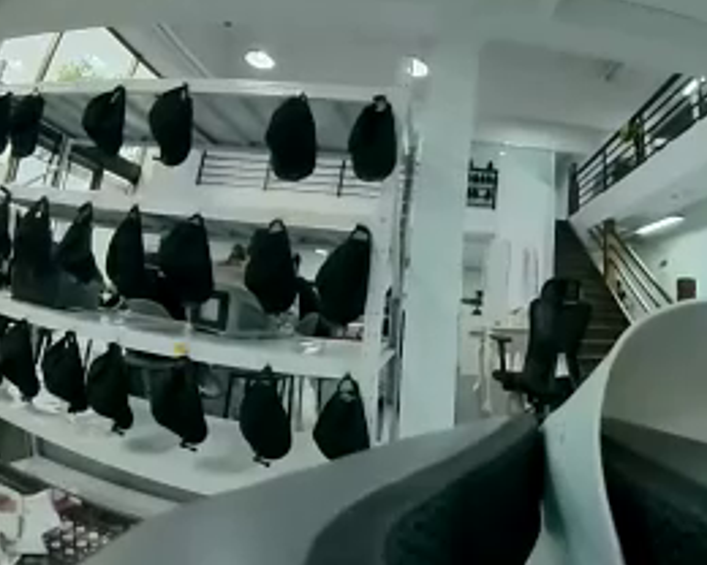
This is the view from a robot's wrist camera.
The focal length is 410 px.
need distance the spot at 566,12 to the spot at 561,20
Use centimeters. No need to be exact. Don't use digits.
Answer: Seven centimetres.
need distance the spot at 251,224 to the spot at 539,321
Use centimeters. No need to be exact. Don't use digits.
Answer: One hundred eighty-eight centimetres.
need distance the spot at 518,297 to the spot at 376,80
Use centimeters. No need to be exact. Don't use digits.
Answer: Three hundred sixteen centimetres.
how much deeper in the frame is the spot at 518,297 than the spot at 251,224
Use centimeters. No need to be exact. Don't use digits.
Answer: Two hundred eighty-nine centimetres.
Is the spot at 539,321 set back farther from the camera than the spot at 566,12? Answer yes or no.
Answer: Yes.
